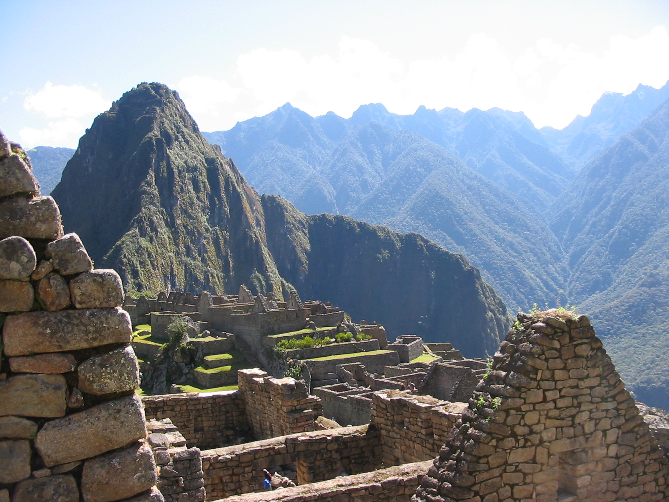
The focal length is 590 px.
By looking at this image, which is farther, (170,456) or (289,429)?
(289,429)

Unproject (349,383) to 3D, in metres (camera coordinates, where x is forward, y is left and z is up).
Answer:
(33.94, -0.88, -7.59)

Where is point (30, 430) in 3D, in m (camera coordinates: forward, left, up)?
(3.34, 1.71, -1.01)

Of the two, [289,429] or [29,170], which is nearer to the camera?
[29,170]

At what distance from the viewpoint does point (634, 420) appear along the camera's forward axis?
5.05 meters

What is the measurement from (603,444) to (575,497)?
1.65 feet

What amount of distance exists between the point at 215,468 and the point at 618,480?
4.46 meters

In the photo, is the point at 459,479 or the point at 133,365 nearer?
the point at 133,365

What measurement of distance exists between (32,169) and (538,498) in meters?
4.55

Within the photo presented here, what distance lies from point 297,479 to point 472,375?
65.2 feet

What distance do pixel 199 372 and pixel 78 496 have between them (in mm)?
32718

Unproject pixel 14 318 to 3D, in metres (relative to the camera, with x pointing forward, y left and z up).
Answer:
(3.36, 1.82, -0.38)

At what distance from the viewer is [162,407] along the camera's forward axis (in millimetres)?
9625

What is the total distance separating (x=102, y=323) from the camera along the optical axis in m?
3.54

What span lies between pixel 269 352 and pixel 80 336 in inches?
1429

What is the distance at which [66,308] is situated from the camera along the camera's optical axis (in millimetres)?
3484

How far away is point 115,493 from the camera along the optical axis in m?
3.46

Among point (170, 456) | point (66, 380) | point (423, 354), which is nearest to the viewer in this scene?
point (66, 380)

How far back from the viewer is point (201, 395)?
10023 millimetres

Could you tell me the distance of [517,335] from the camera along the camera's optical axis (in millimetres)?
5012

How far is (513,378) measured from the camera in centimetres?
480

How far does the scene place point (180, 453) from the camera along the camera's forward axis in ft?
19.6

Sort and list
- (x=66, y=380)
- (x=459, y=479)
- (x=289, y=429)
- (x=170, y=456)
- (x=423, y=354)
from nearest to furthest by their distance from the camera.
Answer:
(x=66, y=380) < (x=459, y=479) < (x=170, y=456) < (x=289, y=429) < (x=423, y=354)
